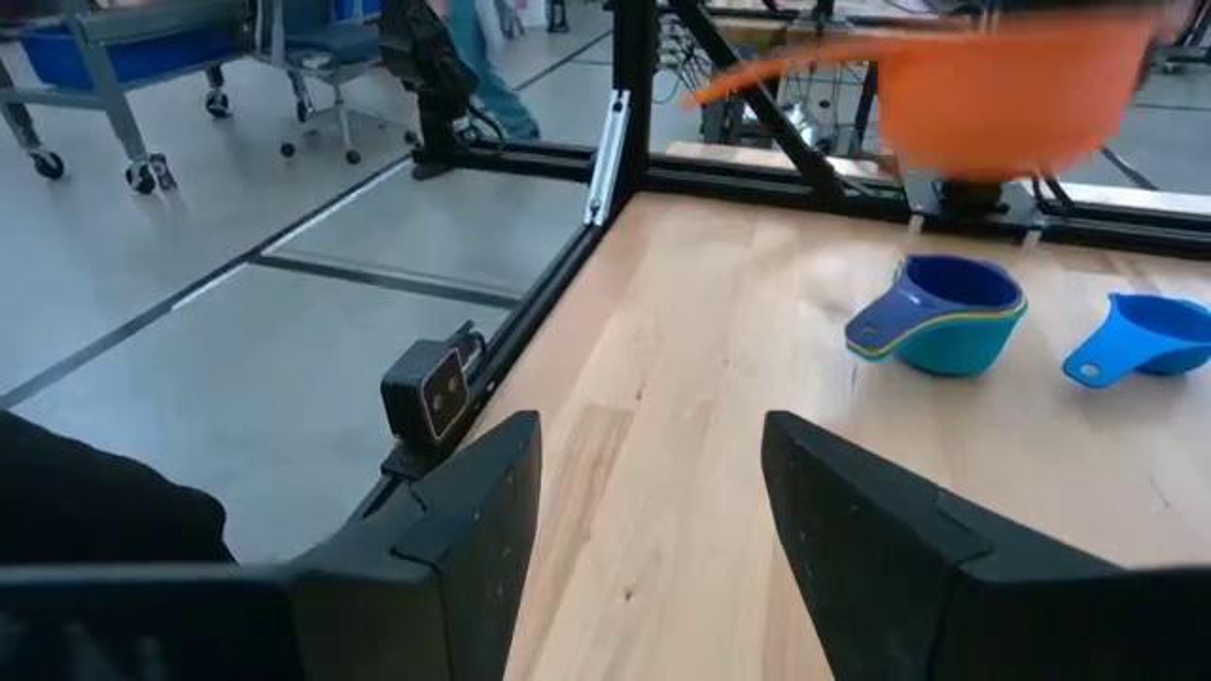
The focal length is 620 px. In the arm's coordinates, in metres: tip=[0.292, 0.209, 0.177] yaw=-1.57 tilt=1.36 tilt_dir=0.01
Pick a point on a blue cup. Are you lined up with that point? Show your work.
Blue cup: at (939, 322)
Going straight down, the gripper lands: below the image
Gap right in the image ≈ 0.205 m
Gap up in the image ≈ 0.260 m
Image right, in the arm's axes = (cos(yaw), sin(yaw)) = (cos(-1.57), sin(-1.57)) = (0.001, -1.000)
Image up, in the arm's axes = (-sin(yaw), cos(yaw)) = (1.000, 0.001)
Move = gap right × image right + gap up × image up = 0.205 × (0.001, -1.000) + 0.260 × (1.000, 0.001) = (0.260, -0.205) m
Target = tip + move = (0.292, 0.209) + (0.260, -0.205) = (0.552, 0.004) m
Distance to move = √(0.260² + (-0.205)²) = 0.331 m
Lined up (within 0.02 m)? 0.331 ≥ 0.02, so no
